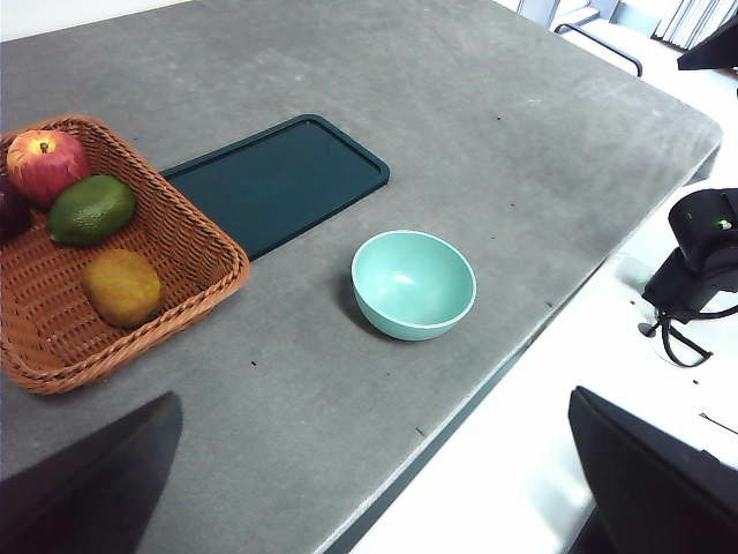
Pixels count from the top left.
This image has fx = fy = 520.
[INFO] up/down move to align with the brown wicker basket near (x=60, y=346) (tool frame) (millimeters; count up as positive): -135
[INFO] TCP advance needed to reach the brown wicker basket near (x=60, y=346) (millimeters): 283
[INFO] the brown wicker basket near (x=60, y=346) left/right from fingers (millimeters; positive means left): +263
